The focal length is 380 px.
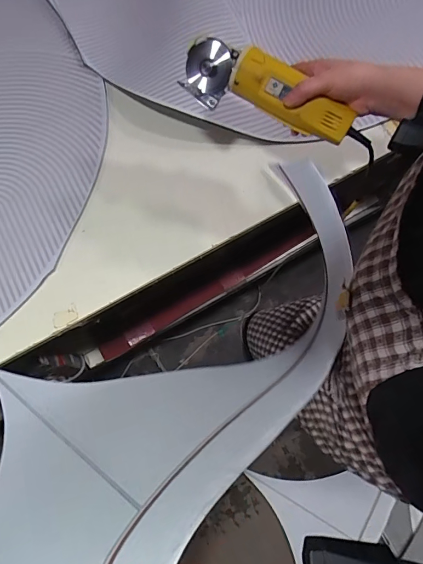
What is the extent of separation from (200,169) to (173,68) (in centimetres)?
55.2

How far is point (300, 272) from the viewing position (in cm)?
140.2

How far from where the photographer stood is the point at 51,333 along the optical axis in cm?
62.2

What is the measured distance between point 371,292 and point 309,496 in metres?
1.137

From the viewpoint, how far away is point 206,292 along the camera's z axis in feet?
3.325

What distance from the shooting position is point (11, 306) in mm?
624

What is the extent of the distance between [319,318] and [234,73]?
36.3 cm

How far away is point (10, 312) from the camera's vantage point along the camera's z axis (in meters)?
0.624

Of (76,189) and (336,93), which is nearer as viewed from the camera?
(336,93)

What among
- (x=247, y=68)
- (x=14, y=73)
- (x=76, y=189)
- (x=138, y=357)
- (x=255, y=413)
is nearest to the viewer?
(x=255, y=413)

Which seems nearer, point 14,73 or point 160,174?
point 160,174

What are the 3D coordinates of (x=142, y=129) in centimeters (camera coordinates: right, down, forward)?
(-13.0, -28.8, 71.8)

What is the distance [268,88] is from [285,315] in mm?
398

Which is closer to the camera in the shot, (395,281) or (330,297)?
(395,281)

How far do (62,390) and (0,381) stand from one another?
0.114 metres

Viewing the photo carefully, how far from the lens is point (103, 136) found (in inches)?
28.03

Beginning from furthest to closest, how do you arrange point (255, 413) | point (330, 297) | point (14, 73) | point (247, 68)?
1. point (14, 73)
2. point (330, 297)
3. point (247, 68)
4. point (255, 413)

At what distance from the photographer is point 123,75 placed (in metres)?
1.000

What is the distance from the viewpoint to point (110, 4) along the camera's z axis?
830 millimetres

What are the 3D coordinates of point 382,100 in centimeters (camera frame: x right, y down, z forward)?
(20.9, -22.2, 46.5)

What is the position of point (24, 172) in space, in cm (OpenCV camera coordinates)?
(-34.5, -20.3, 70.3)

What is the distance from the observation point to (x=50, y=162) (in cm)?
70.4

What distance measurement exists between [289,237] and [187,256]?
45.9cm
